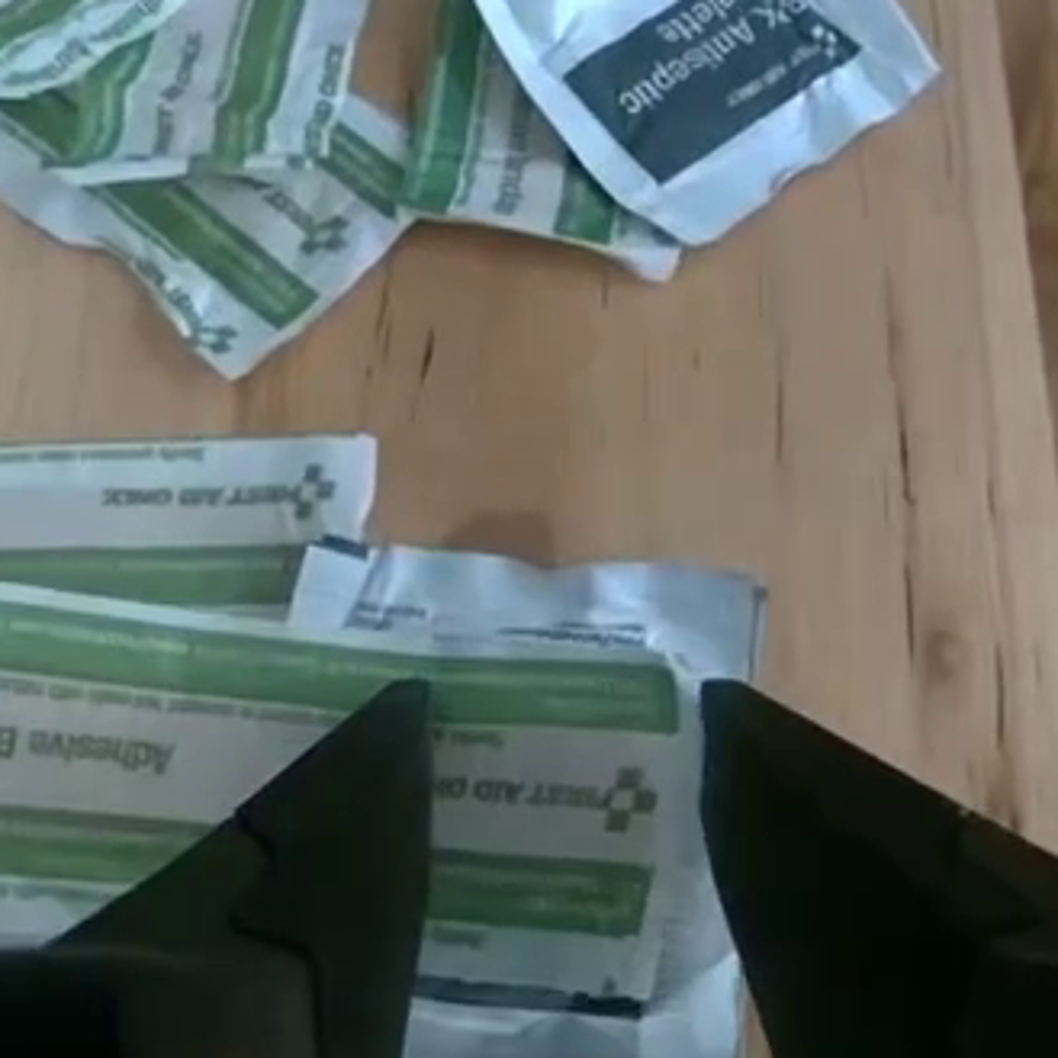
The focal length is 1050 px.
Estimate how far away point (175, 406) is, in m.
0.13
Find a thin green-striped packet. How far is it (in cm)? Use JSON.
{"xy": [500, 175], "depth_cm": 13.2}
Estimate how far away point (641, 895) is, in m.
0.11
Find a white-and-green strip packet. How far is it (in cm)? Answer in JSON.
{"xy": [62, 721], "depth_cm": 11.5}
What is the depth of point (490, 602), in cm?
11.7
